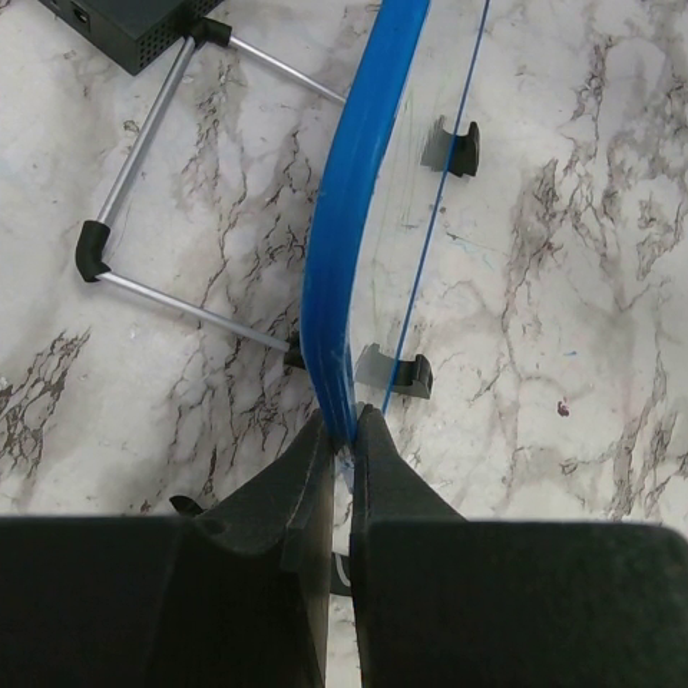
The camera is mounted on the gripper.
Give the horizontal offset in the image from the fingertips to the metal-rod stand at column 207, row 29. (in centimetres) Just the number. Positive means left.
7.8
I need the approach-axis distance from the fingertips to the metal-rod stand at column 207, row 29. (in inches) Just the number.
8.9
